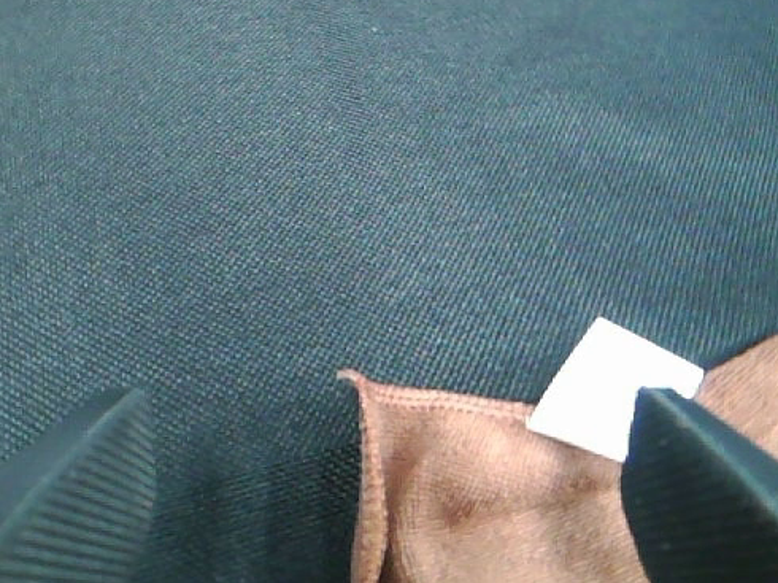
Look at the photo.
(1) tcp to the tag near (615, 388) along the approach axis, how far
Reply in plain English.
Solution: Projected onto the approach axis, the distance from the fingertips to the tag near (615, 388) comes to 0.063 m.
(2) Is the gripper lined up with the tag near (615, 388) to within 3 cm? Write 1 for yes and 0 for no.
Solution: 0
